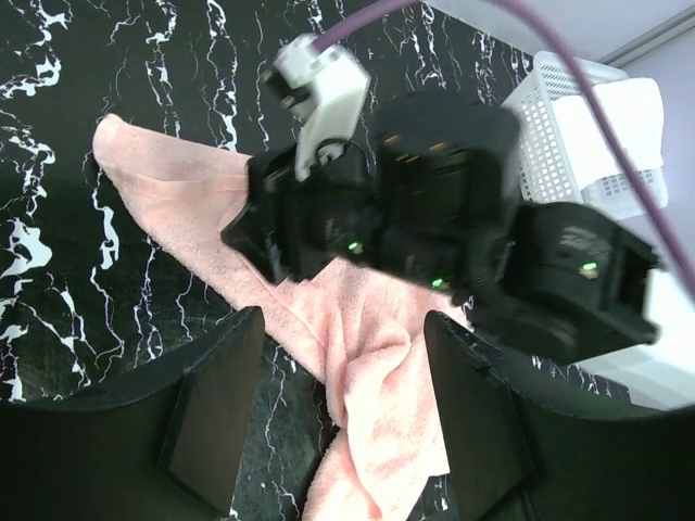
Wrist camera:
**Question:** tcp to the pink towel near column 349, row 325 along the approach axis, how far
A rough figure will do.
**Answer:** 15 centimeters.

